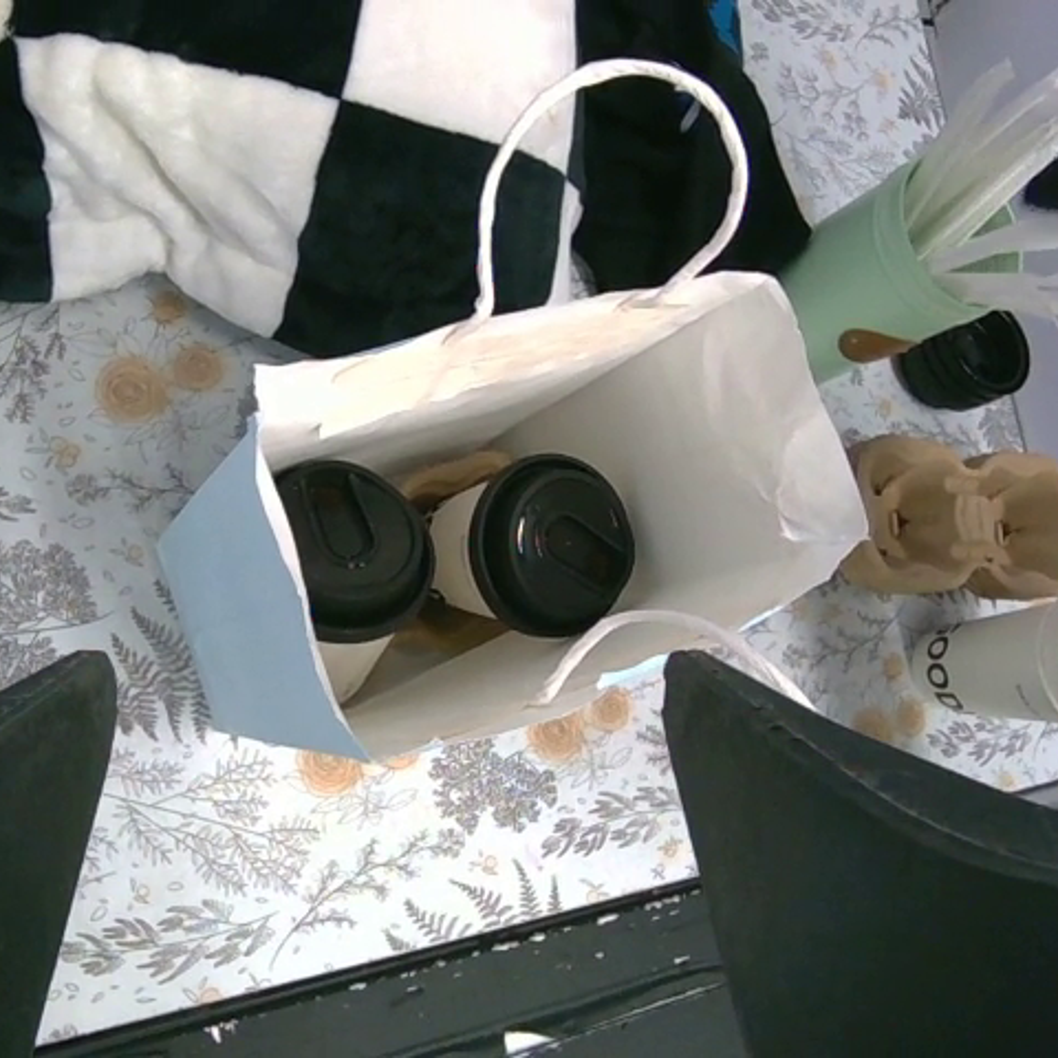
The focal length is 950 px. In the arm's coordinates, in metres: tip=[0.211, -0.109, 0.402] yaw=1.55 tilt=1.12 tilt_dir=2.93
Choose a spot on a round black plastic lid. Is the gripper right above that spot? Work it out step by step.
Round black plastic lid: pixel (549, 541)
Spot straight below the gripper: (135, 715)
Gap right in the image ≈ 0.169 m
Gap up in the image ≈ 0.080 m
Image right, in the arm's axes = (cos(yaw), sin(yaw)) = (cos(1.55), sin(1.55)) = (0.021, 1.000)
Image up, in the arm's axes = (-sin(yaw), cos(yaw)) = (-1.000, 0.021)
Move = gap right × image right + gap up × image up = 0.169 × (0.021, 1.000) + 0.080 × (-1.000, 0.021) = (-0.076, 0.171) m
New position = tip + move = (0.211, -0.109) + (-0.076, 0.171) = (0.135, 0.062) m
Length of the move = √((-0.076)² + 0.171²) = 0.187 m
Lined up (within 0.02 m)? 0.187 ≥ 0.02, so no
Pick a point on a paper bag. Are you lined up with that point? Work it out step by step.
Paper bag: pixel (646, 384)
Spot straight below the gripper: (135, 715)
Gap right in the image ≈ 0.201 m
Gap up in the image ≈ 0.148 m
Image right, in the arm's axes = (cos(yaw), sin(yaw)) = (cos(1.55), sin(1.55)) = (0.021, 1.000)
Image up, in the arm's axes = (-sin(yaw), cos(yaw)) = (-1.000, 0.021)
Move = gap right × image right + gap up × image up = 0.201 × (0.021, 1.000) + 0.148 × (-1.000, 0.021) = (-0.144, 0.204) m
New position = tip + move = (0.211, -0.109) + (-0.144, 0.204) = (0.067, 0.095) m
Length of the move = √((-0.144)² + 0.204²) = 0.250 m
Lined up (within 0.02 m)? 0.250 ≥ 0.02, so no
